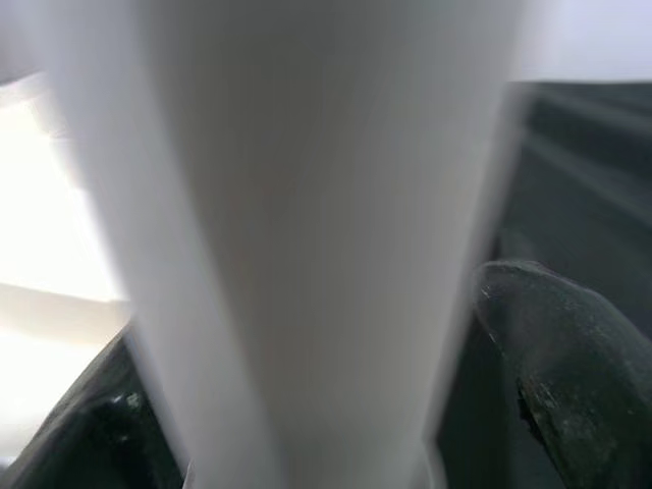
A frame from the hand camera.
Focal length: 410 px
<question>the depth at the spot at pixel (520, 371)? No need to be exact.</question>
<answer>Somewhere near 7 centimeters.</answer>
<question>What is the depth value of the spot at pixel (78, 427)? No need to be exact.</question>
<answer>I'd estimate 6 centimeters.</answer>
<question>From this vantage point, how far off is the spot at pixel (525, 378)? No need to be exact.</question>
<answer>Maybe 7 centimeters.</answer>
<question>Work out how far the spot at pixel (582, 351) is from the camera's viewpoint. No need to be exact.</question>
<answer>Around 7 centimeters.</answer>
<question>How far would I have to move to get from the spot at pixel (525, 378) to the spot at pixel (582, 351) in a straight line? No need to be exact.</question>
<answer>It's about 1 centimeter.</answer>
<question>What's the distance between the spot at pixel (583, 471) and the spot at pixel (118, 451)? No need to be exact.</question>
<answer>roughly 7 centimeters</answer>
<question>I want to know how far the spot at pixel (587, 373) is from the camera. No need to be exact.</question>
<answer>7 centimeters.</answer>
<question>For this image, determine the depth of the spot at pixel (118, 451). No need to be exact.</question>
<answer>Around 6 centimeters.</answer>
